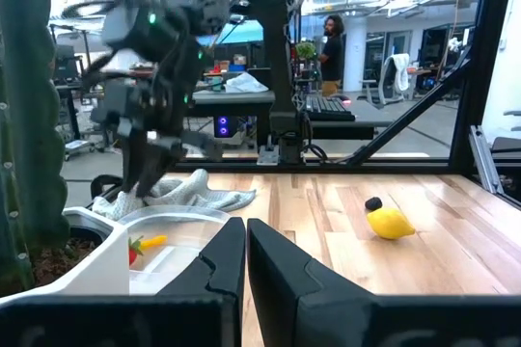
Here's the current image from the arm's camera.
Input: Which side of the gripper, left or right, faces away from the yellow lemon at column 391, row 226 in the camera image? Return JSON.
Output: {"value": "left"}
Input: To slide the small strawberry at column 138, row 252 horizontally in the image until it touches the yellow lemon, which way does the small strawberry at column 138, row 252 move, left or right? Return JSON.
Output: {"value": "right"}
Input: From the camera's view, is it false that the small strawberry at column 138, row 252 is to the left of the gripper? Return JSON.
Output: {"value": "no"}
